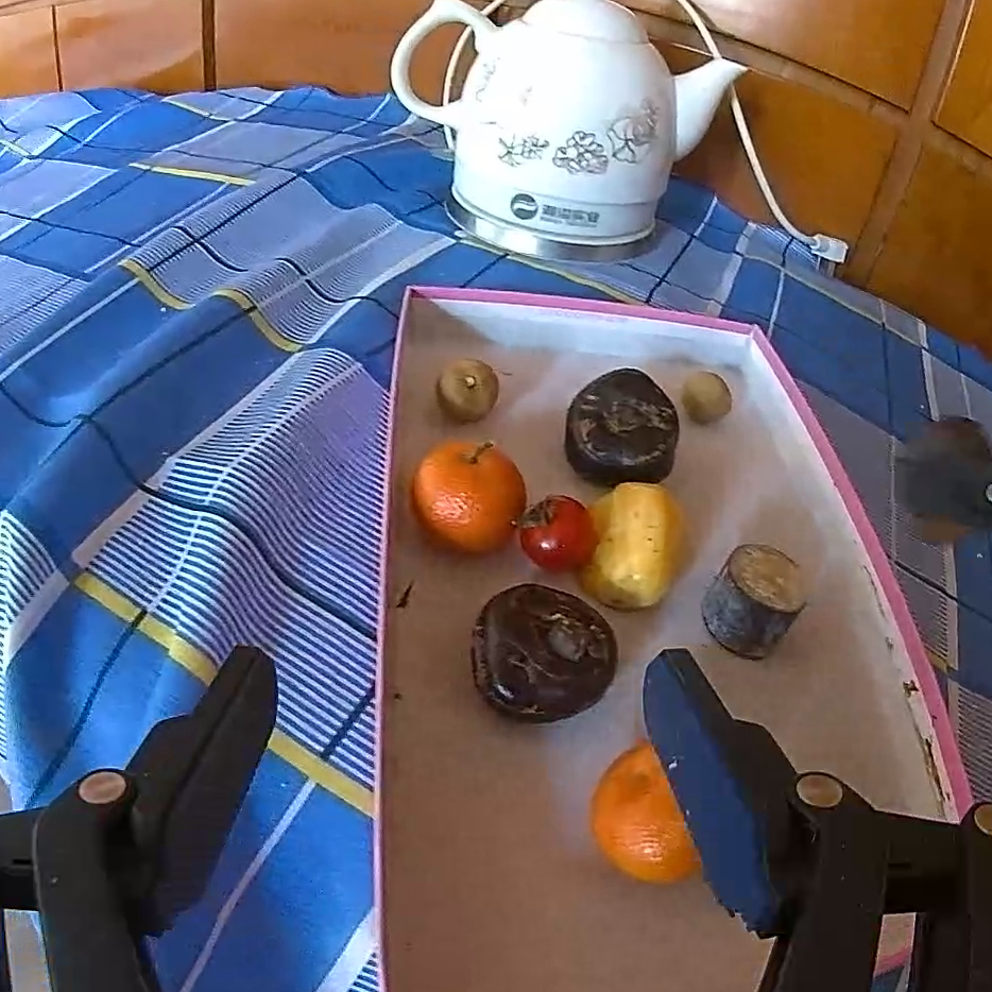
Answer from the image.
**Tearing strips off a print of this image starting at its bottom, which of the small red fruit located at (560, 535) or the white electric kettle is torn away first?
(A) the small red fruit
(B) the white electric kettle**
A

**Would it be correct to say the white electric kettle sits farther from the lens than the small red fruit located at (560, 535)?
(A) yes
(B) no**
A

